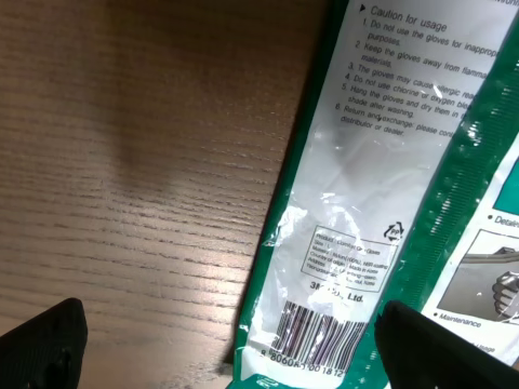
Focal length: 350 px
Input: The barcode: nearer than 3 cm to the end effector's fingertips?
A) No
B) Yes
Output: A
